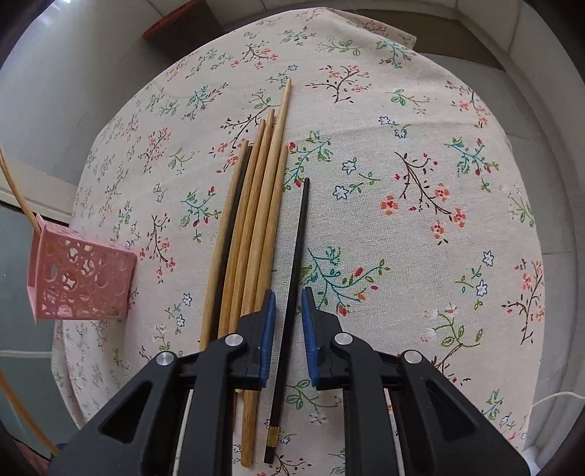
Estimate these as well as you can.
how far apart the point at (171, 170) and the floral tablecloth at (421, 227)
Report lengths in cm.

My estimate is 20.5cm.

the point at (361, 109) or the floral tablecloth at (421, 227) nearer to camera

Should be the floral tablecloth at (421, 227).

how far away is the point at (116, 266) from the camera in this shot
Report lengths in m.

Somewhere near 0.157m.

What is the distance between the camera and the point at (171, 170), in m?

About 0.182m from the camera.

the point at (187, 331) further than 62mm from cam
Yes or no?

Yes.

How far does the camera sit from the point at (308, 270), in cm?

The point at (308, 270) sits about 12.7cm away.

